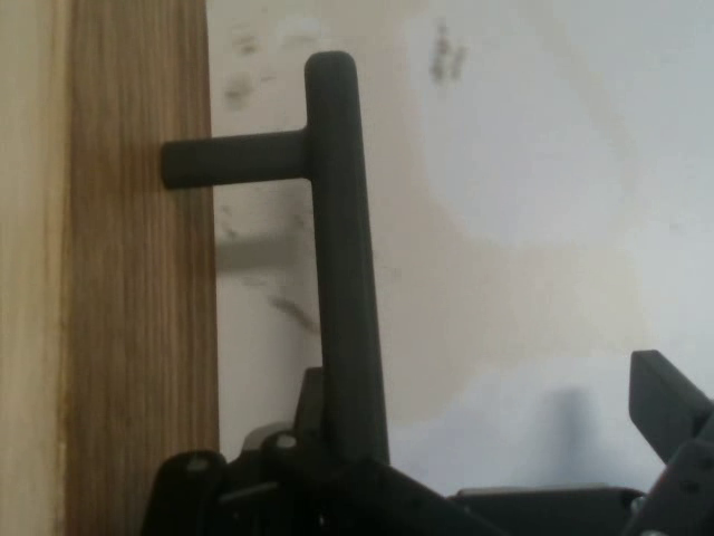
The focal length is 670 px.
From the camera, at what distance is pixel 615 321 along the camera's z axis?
23.7 centimetres

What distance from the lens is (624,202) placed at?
246 millimetres

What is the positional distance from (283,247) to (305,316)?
27 millimetres

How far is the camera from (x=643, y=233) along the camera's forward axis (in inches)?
9.58

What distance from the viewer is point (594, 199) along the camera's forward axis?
24.8 centimetres

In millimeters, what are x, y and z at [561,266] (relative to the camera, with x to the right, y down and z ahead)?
(73, 0, 243)

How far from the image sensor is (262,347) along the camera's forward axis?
0.244 meters

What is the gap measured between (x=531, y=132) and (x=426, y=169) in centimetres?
4.2

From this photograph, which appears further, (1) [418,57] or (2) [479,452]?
(1) [418,57]

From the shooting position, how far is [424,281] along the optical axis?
245 mm

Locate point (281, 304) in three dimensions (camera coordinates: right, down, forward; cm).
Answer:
(-2.8, 1.4, 24.7)

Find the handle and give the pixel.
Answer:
[340,279]

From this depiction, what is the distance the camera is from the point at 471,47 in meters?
0.264

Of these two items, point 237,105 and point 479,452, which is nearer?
point 479,452

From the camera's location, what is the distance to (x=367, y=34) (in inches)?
10.56

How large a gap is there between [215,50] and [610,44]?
154mm

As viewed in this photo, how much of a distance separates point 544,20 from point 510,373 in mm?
138
